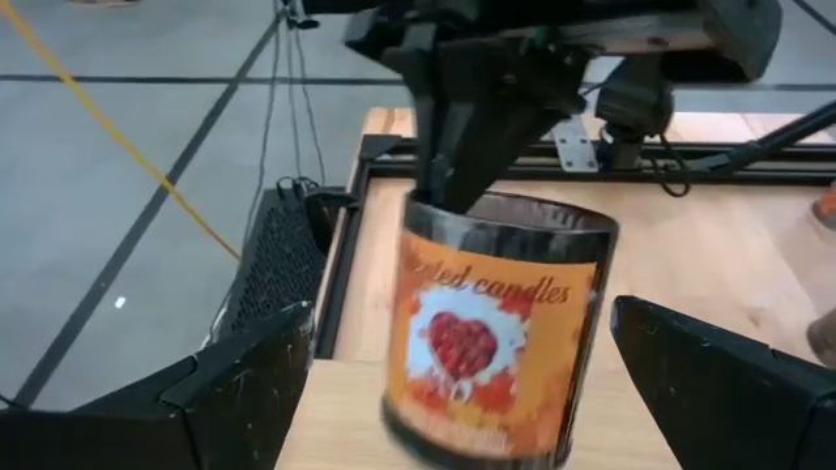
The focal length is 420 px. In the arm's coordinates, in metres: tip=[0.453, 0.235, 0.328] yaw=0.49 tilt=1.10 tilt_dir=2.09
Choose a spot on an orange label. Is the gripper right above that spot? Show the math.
Orange label: at (489, 311)
Spot straight below the gripper: (459, 361)
Error right in the picture ≈ 0.008 m
Error up in the picture ≈ 0.009 m
Picture right, in the arm's axes = (cos(yaw), sin(yaw)) = (cos(0.49), sin(0.49)) = (0.882, 0.471)
Picture up, in the arm's axes = (-sin(yaw), cos(yaw)) = (-0.471, 0.882)
Move = error right * picture right + error up * picture up = 0.008 * (0.882, 0.471) + 0.009 * (-0.471, 0.882) = (0.003, 0.012) m
New position = tip + move = (0.453, 0.235) + (0.003, 0.012) = (0.456, 0.247) m
Distance to move = sqrt(0.003^2 + 0.012^2) = 0.012 m
Lined up (within 0.02 m)? 0.012 < 0.02, so yes
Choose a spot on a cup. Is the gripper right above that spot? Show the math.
Cup: at (503, 265)
Spot straight below the gripper: (459, 361)
Error right in the picture ≈ 0.013 m
Error up in the picture ≈ 0.017 m
Picture right, in the arm's axes = (cos(yaw), sin(yaw)) = (cos(0.49), sin(0.49)) = (0.882, 0.471)
Picture up, in the arm's axes = (-sin(yaw), cos(yaw)) = (-0.471, 0.882)
Move = error right * picture right + error up * picture up = 0.013 * (0.882, 0.471) + 0.017 * (-0.471, 0.882) = (0.003, 0.021) m
New position = tip + move = (0.453, 0.235) + (0.003, 0.021) = (0.456, 0.256) m
Distance to move = sqrt(0.003^2 + 0.021^2) = 0.021 m
Lined up (within 0.02 m)? 0.021 >= 0.02, so no
